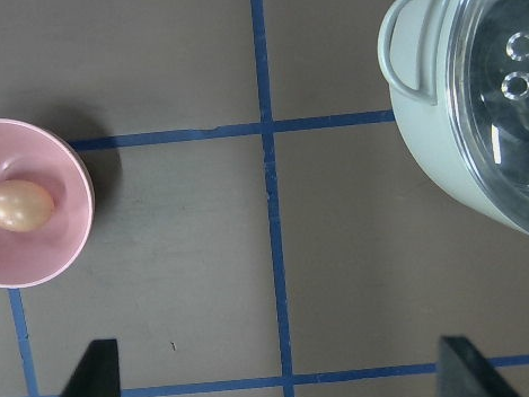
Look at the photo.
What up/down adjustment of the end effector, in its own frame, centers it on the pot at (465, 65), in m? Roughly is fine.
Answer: 0.10 m up
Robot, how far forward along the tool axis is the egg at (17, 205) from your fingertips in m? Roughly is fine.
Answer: Approximately 0.26 m
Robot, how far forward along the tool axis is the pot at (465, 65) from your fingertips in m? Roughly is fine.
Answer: Approximately 0.16 m
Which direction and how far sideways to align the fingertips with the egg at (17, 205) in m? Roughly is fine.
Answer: 0.19 m left
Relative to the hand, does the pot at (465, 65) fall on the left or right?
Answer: Right
